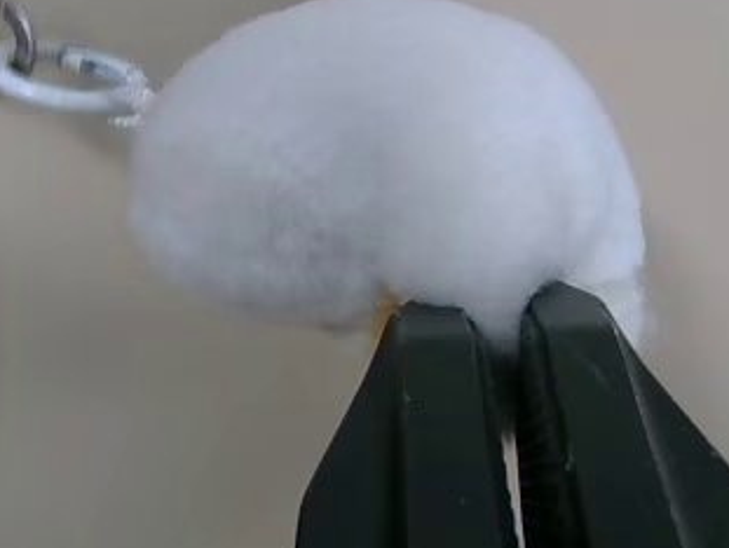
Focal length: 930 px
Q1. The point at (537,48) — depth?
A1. Approximately 10.1 centimetres

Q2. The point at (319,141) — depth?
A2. Approximately 9.7 centimetres

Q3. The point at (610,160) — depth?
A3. Approximately 9.7 centimetres

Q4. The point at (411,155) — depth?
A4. Approximately 9.3 centimetres

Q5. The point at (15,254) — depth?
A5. Approximately 14.9 centimetres

